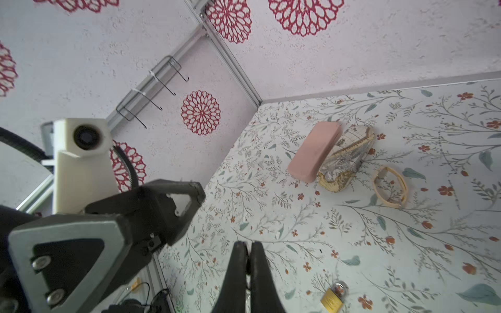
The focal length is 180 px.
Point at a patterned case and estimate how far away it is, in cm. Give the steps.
Location: (341, 164)
Edges: (326, 188), (366, 126)
Apparent span = √((366 − 326)² + (188 − 126)²) = 74 px
Actual span ≈ 15.9 cm
Distance = focal length × actual span / apparent span = 180 × 15.9 / 74 = 38.7 cm
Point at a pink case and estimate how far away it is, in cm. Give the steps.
Location: (322, 138)
Edges: (297, 179), (331, 121)
Apparent span = √((331 − 297)² + (179 − 121)²) = 67 px
Actual span ≈ 16.7 cm
Distance = focal length × actual span / apparent span = 180 × 16.7 / 67 = 44.9 cm
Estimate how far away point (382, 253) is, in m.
0.273
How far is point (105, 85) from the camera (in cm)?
53.5
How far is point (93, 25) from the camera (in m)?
0.502
